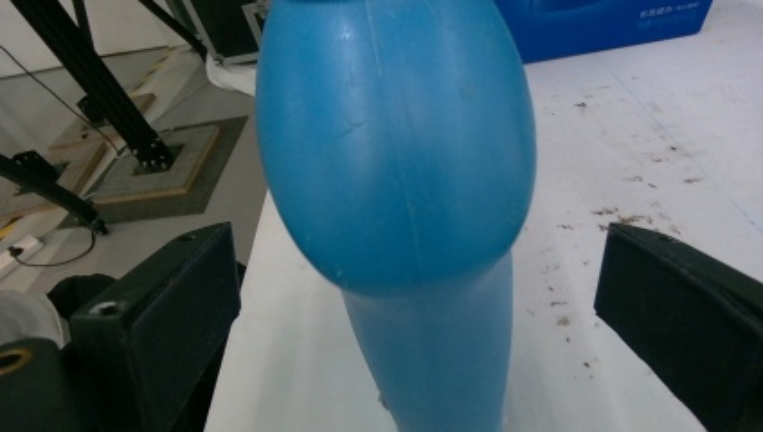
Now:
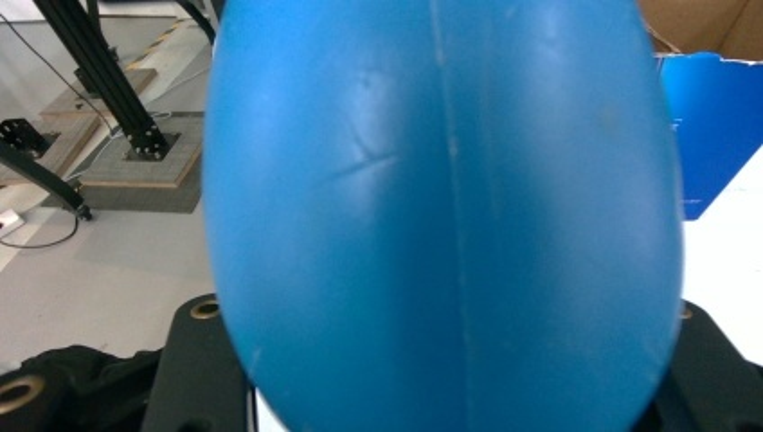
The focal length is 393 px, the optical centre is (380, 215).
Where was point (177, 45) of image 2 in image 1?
[171, 70]
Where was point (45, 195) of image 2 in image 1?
[61, 219]
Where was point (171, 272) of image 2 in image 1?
hidden
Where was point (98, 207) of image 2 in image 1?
[112, 222]
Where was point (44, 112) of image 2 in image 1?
[51, 147]
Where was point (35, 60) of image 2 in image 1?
[40, 104]
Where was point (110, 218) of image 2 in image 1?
[125, 229]
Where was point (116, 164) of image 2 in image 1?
[125, 180]
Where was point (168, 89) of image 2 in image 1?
[167, 108]
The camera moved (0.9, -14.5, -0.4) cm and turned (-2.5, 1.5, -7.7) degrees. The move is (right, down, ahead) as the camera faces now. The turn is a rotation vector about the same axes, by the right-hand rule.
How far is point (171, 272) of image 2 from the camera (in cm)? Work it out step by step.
In image 1: hidden, so can't triangulate
Depth by eye ≈ 119.8 cm
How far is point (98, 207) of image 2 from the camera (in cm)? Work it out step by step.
In image 1: (112, 222)
Lens distortion: small
With the camera's turn undone = (112, 222) rotated by (2.5, -1.5, 7.7) degrees = (99, 167)
Shift in y = 167 - 207 = -40 px
Pixels from centre = 167 - 215 = -48 px
Depth = (focal length * move down - pixels from centre * move ahead) / shift = (393 * (-14.5) - (-48) * (-0.4)) / (-40) = (-5698.5 - 19.2) / (-40) = -5717.7 / (-40) = 142.9 cm
